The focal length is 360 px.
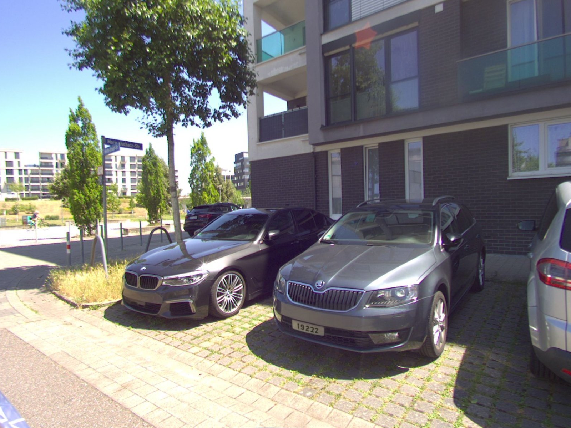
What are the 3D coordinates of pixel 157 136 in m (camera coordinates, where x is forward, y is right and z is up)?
(7.89, -2.89, 1.70)

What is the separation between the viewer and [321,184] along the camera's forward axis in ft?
38.5

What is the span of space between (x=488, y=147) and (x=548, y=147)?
117 centimetres

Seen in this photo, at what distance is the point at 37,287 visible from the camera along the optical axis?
7.30 metres

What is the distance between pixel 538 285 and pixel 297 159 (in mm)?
8022

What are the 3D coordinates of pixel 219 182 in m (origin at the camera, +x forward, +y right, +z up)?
(52.43, -9.83, 4.55)

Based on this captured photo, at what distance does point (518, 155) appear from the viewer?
8.84 m

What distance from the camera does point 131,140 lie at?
25.3 feet

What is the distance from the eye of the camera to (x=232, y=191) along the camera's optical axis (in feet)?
171

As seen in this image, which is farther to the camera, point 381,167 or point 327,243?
point 381,167

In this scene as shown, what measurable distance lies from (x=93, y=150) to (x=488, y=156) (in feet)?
62.1

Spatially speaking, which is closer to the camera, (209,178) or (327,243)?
(327,243)

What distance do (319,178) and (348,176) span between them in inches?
41.0

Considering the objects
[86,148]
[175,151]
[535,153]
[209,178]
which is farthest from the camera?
[209,178]

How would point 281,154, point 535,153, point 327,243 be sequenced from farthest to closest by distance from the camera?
point 281,154, point 535,153, point 327,243

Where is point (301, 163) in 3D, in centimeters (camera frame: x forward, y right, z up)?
(1221, 53, 167)

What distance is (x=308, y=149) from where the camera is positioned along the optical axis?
12.0m

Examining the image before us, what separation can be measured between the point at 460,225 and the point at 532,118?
4.45 metres

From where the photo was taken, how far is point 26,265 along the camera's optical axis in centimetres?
1004

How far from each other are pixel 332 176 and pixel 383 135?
211cm

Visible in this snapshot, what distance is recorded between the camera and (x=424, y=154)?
9.77 m

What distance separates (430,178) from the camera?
9.76m

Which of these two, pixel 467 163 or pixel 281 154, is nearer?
pixel 467 163
